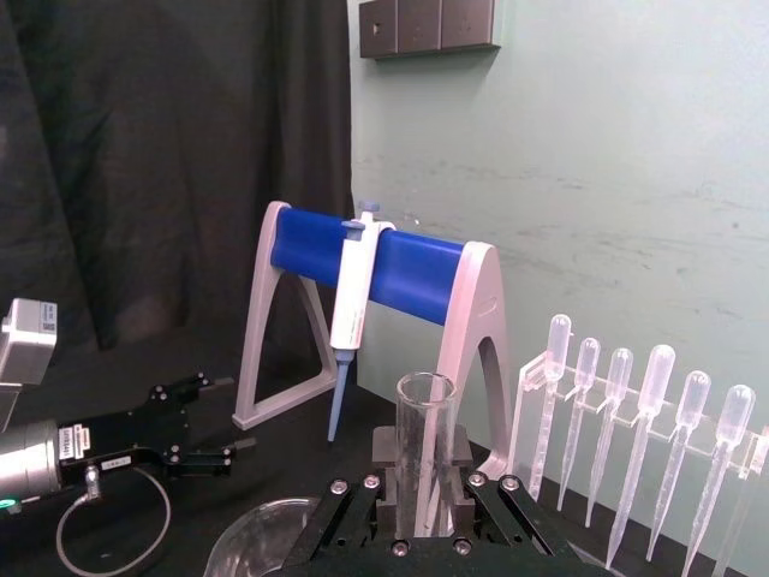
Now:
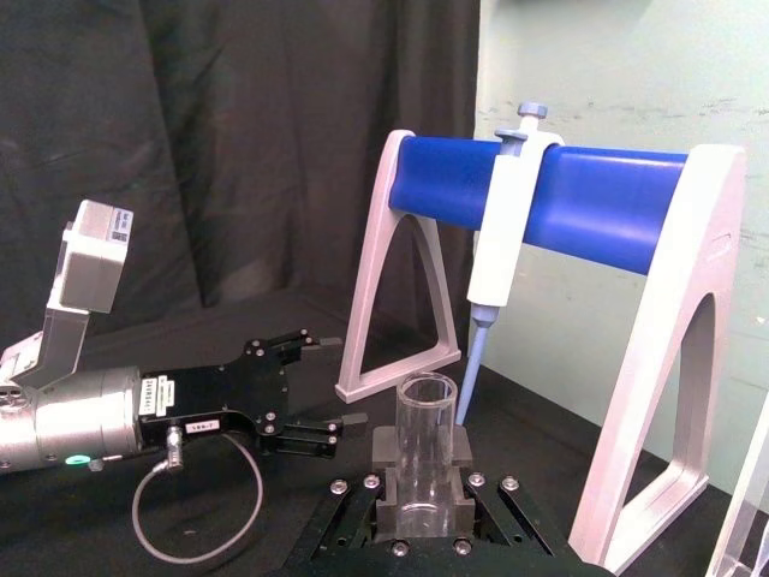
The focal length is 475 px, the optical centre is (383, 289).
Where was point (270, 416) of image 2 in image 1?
[175, 448]
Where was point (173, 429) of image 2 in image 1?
[90, 468]
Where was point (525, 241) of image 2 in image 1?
[371, 299]
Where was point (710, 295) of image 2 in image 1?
[488, 337]
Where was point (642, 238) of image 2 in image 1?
[441, 301]
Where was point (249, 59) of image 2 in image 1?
[139, 120]
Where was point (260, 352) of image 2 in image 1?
[163, 396]
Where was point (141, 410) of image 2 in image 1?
[61, 455]
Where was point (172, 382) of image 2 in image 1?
[87, 429]
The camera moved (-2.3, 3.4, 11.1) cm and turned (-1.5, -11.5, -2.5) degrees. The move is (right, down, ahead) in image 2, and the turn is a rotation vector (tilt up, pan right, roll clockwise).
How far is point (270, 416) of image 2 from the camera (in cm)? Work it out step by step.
In image 1: (175, 448)
Lens distortion: small
With the camera's turn undone = (175, 448) rotated by (1.5, 11.5, 2.5) degrees = (276, 418)
Disparity in x = 276 − 270 = 6 px, too small to triangulate
Depth by eye ≈ 32.4 cm
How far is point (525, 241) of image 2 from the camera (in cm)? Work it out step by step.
In image 1: (371, 299)
Lens distortion: small
With the camera's turn undone = (371, 299) rotated by (1.5, 11.5, 2.5) degrees = (467, 288)
Disparity in x = 467 − 525 = -58 px
Pixels from centre = 467 − 383 = 84 px
Depth = (focal length × move right − pixels from centre × move ahead) ÷ disparity = (475 × (-2.3) − 84 × 11.1) ÷ (-58) = (-1092.5 − 932.4) ÷ (-58) = -2024.9 ÷ (-58) = 34.9 cm
